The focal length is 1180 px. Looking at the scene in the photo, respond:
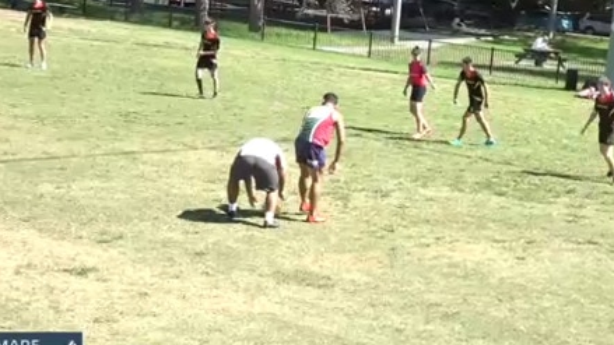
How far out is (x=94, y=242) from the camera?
11.1 meters

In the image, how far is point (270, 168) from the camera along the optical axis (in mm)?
12188

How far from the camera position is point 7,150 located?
1577 centimetres

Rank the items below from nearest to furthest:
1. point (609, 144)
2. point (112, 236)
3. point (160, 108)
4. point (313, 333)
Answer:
point (313, 333)
point (112, 236)
point (609, 144)
point (160, 108)

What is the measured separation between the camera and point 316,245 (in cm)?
1171

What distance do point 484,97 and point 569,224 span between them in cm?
624

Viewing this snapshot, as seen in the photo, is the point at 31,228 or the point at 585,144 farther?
the point at 585,144

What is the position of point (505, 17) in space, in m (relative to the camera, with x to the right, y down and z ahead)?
(12.27, -9.59, 72.60)

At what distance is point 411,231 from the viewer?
501 inches

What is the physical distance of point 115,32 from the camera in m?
39.2

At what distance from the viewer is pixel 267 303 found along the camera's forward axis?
9.43 metres

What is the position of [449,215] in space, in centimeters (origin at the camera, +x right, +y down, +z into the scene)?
(166, 51, 1372)

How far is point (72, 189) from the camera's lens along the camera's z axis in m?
13.6

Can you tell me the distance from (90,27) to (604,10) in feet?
149

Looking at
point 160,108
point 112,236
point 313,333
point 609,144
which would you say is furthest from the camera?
point 160,108

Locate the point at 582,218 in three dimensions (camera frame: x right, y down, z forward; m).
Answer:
(3.32, 0.56, 14.14)

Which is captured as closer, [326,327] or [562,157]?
[326,327]

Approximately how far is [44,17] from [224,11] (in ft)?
104

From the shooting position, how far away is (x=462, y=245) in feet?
39.9

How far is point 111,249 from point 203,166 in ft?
16.2

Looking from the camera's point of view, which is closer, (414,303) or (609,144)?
(414,303)

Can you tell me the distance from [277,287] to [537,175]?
8.29m

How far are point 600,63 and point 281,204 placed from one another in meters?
37.5
